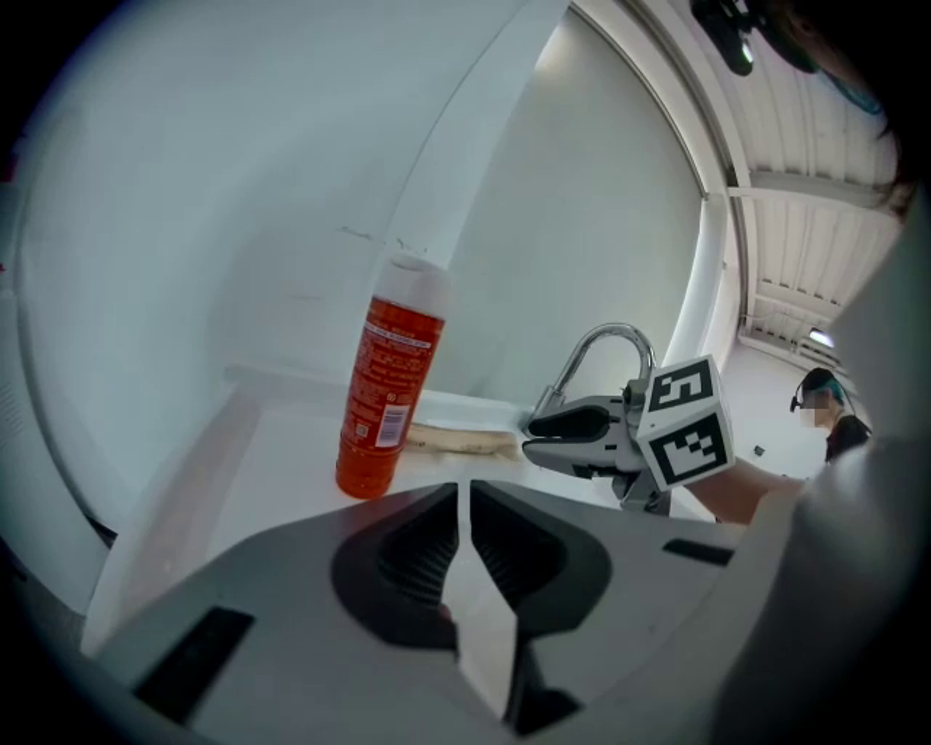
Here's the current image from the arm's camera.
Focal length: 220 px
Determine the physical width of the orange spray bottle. 5.4 cm
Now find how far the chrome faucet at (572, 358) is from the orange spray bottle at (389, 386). 34.3 cm
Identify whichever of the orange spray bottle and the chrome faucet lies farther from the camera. the chrome faucet
